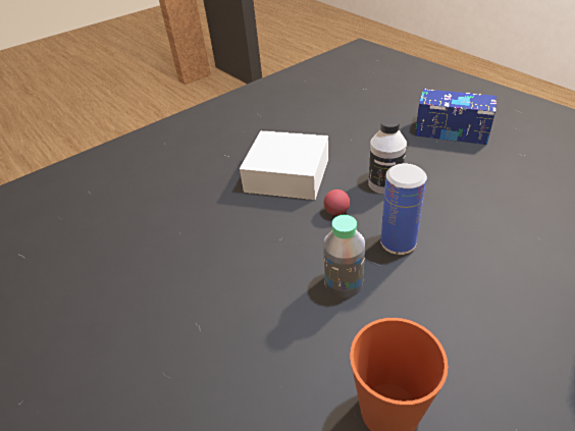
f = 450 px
### How much distance separates the camera from the cup at (x=397, y=375)?
approx. 50.8 centimeters

### How much distance separates the camera from the surface at (x=286, y=418)?
approx. 50.4 centimeters

### How much distance separates the camera from the box at (x=285, y=165)?
approx. 77.2 centimeters

### How much distance separates the camera from the ball at (x=336, y=202)?
approx. 71.7 centimeters

### How much distance separates the camera from the surface at (x=135, y=420)?
approx. 51.6 centimeters

